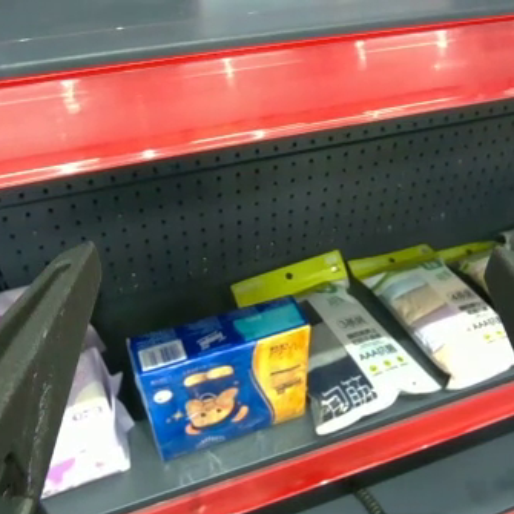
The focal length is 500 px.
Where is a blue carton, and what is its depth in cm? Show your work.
Position in the image: (218, 376)
Edges: (142, 401), (308, 354)
Apparent span = √((308 − 142)² + (401 − 354)²) = 173 px
Physical span ≈ 16.0 cm
Depth = focal length × physical span ÷ apparent span = 500 × 16.0 ÷ 173 = 46.2 cm
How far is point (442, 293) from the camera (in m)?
0.654
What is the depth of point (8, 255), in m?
0.580
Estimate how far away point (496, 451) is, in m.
0.940
